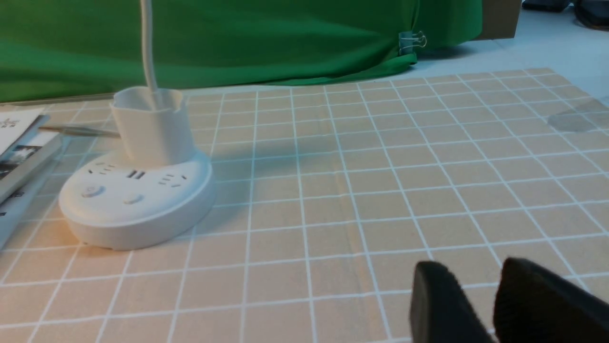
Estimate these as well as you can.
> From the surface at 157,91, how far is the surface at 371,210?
The straight-line distance between the surface at 157,91 and the surface at 371,210 is 227 mm.
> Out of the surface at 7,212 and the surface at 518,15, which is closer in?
When the surface at 7,212 and the surface at 518,15 are compared by distance to the camera, the closer is the surface at 7,212.
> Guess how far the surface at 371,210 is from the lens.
In this image, the depth of the surface at 371,210 is roughly 394 mm.
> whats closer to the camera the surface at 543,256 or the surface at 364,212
Checking the surface at 543,256 against the surface at 364,212, the one with less depth is the surface at 543,256.
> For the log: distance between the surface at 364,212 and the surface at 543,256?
Measured point to point, the surface at 364,212 and the surface at 543,256 are 147 mm apart.
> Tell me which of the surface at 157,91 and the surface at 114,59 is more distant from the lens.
Between the surface at 157,91 and the surface at 114,59, the object deeper in the scene is the surface at 114,59.
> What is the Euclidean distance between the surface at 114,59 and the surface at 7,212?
The Euclidean distance from the surface at 114,59 to the surface at 7,212 measures 276 mm.
